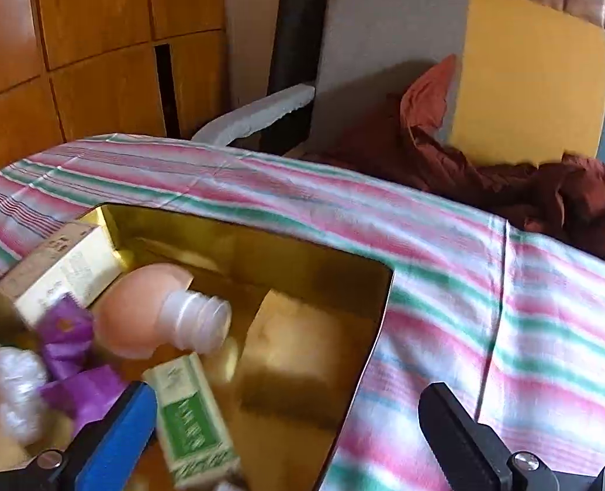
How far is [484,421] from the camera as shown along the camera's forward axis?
178 mm

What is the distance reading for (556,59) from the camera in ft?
2.00

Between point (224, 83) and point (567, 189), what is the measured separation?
4.087 feet

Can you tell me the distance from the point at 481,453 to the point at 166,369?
15.7 cm

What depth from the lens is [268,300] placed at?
21.1 cm

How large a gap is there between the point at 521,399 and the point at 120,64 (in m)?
1.14

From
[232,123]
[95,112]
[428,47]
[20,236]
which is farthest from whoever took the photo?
[95,112]

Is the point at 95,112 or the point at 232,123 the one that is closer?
the point at 232,123

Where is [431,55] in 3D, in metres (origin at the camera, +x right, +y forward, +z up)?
(0.318, 0.758, 0.475)

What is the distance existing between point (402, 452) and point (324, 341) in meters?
0.08

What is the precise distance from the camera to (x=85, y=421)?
0.459ft

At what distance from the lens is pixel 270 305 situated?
0.680 ft

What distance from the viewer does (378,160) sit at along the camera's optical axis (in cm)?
66.3

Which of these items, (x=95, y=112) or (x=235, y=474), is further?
(x=95, y=112)

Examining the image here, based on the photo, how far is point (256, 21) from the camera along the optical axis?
1153 mm

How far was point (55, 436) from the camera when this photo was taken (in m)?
0.16

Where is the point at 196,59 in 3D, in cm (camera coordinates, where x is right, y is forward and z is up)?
(-36.4, 112.0, 67.2)

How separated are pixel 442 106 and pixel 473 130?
0.390 feet

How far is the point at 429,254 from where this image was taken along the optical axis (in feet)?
1.00

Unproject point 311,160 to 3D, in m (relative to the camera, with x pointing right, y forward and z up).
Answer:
(0.022, 0.815, 0.196)

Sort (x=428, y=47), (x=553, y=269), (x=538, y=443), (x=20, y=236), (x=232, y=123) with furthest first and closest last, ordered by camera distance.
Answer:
(x=428, y=47) → (x=232, y=123) → (x=20, y=236) → (x=553, y=269) → (x=538, y=443)

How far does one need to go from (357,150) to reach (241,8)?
901 mm

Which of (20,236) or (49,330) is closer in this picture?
(49,330)
